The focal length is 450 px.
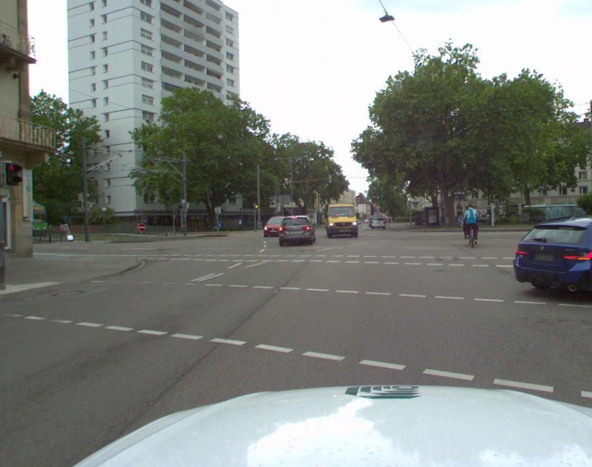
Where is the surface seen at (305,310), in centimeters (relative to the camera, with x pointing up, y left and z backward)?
(-125, -21, -752)

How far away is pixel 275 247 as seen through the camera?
2357 cm

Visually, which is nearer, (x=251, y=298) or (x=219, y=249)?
(x=251, y=298)

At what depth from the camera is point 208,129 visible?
63.6m

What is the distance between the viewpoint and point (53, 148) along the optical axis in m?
21.8

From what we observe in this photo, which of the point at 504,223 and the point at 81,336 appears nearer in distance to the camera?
the point at 81,336

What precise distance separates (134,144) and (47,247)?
43.0 metres

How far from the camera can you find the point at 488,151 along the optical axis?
4284cm

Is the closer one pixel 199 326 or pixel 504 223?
pixel 199 326

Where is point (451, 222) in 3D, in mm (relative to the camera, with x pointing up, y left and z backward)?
(1223, -17851, -48757)

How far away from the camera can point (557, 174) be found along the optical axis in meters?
66.6

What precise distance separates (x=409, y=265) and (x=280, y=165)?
61121 mm

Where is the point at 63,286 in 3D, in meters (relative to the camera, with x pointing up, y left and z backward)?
(-1.32, 5.78, -12.88)

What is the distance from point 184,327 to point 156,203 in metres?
78.0

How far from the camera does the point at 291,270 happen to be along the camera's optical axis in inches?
519

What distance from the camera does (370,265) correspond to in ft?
43.5

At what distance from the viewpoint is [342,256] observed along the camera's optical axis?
54.2ft

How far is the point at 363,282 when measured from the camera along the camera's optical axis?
10.2 metres

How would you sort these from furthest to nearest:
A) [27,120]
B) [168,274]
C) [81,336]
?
[27,120]
[168,274]
[81,336]

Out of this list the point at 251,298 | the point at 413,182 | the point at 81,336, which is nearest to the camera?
the point at 81,336

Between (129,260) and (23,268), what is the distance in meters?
3.48

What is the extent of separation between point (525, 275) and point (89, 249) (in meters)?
28.5

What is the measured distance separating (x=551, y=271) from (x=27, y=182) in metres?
21.5
